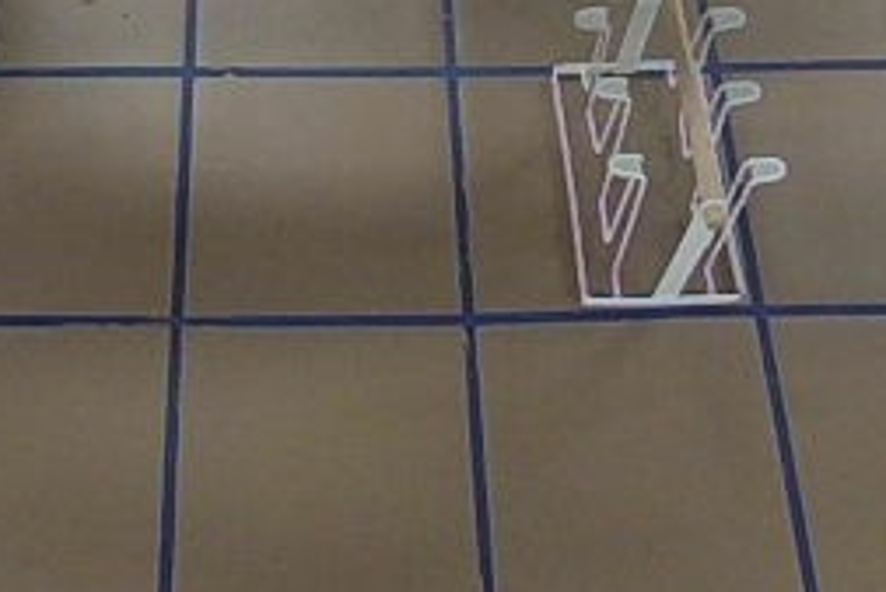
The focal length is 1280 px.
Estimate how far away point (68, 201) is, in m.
1.117
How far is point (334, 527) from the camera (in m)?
0.980
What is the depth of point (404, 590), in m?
0.957
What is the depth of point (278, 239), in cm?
109.7
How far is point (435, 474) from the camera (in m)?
1.000
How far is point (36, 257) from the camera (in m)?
1.090
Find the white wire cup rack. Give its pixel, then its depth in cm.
(656, 190), 110.9 cm
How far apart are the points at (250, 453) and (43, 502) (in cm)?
16.3
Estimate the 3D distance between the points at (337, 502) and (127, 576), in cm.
16.7
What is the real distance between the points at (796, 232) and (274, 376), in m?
0.460
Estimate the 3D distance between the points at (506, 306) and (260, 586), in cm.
29.8
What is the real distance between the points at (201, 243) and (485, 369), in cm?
26.0
